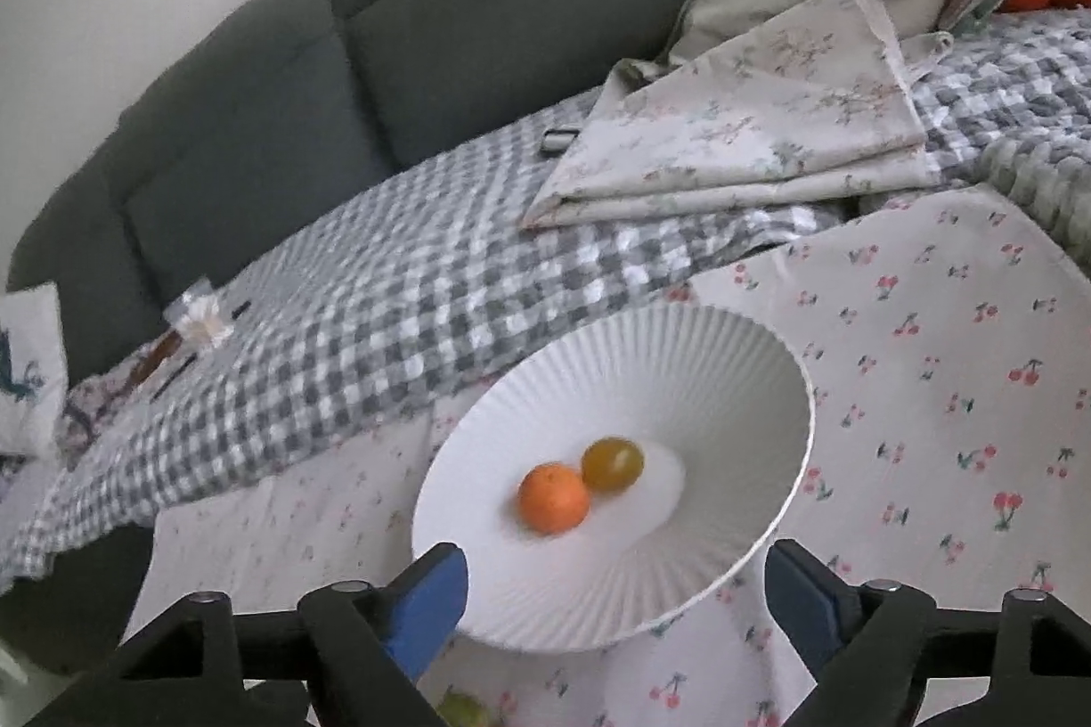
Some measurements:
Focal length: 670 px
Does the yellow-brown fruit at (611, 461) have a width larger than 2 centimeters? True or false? true
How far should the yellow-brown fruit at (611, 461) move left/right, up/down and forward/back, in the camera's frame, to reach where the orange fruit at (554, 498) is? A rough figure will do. left by 3 centimeters, down by 2 centimeters, back by 1 centimeter
